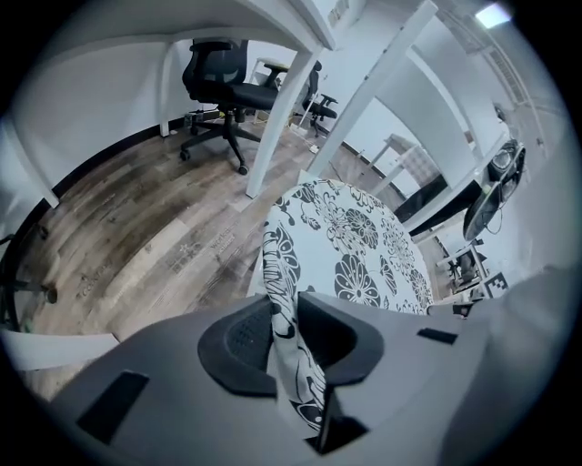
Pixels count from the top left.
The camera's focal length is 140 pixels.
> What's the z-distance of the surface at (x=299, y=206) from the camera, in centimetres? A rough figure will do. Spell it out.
Seventeen centimetres.
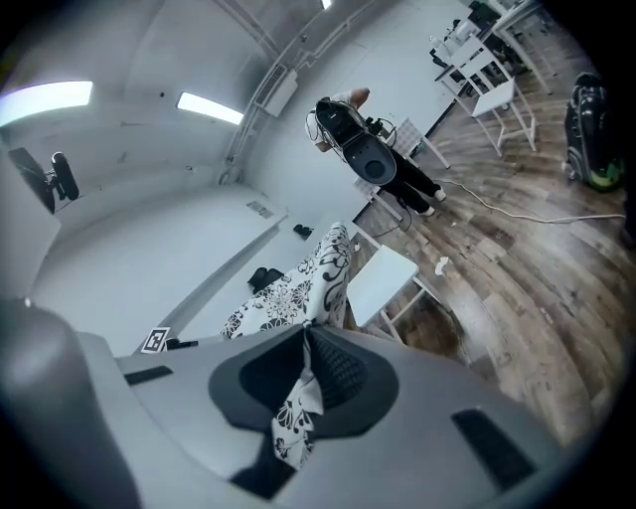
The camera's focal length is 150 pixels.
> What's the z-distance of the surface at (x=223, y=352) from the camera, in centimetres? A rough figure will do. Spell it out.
Six centimetres.
